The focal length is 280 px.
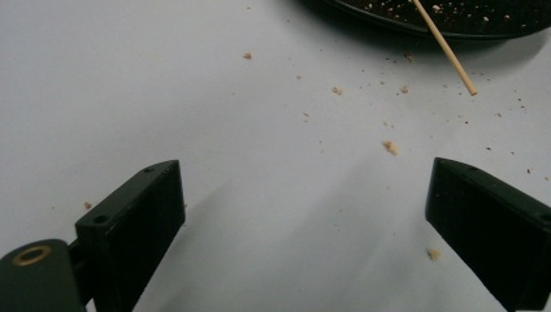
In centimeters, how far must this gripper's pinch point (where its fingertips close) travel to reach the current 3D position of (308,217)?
1.8

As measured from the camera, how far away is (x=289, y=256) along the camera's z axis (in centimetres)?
10.7

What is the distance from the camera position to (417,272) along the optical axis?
0.349 ft

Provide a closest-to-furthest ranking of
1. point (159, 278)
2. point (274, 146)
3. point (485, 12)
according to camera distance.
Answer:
point (159, 278) < point (274, 146) < point (485, 12)

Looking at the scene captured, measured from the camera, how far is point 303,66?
0.526 feet

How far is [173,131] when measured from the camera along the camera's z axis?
132 mm

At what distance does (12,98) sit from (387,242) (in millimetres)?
185

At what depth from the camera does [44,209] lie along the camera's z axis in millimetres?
109

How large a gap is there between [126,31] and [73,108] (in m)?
0.060

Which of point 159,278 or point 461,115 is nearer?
point 159,278

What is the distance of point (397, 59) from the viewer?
17.0 centimetres

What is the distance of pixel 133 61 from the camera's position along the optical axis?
0.504ft

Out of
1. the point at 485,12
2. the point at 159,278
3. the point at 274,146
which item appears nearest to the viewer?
the point at 159,278

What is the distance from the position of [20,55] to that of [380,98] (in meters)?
0.195

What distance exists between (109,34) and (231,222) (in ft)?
0.448

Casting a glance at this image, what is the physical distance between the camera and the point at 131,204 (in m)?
0.065

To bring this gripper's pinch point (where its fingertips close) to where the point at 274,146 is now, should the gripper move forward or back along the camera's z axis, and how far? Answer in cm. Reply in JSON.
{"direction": "forward", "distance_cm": 1.8}

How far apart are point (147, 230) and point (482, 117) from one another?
169mm

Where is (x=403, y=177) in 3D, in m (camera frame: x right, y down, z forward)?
(0.058, 0.010, 0.128)

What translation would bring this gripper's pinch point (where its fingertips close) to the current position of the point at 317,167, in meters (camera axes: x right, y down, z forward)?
(0.009, -0.003, 0.014)

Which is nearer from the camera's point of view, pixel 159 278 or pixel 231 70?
pixel 159 278

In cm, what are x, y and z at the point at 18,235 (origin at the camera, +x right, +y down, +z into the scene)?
(-9.5, 2.9, 10.3)

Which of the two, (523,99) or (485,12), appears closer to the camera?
(523,99)

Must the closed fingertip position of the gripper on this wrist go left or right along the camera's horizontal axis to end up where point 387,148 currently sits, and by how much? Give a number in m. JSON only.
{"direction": "right", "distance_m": 0.044}

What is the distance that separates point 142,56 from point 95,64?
2.4 centimetres

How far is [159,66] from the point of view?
153 mm

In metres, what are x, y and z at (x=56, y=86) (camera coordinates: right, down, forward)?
(-0.111, -0.035, 0.141)
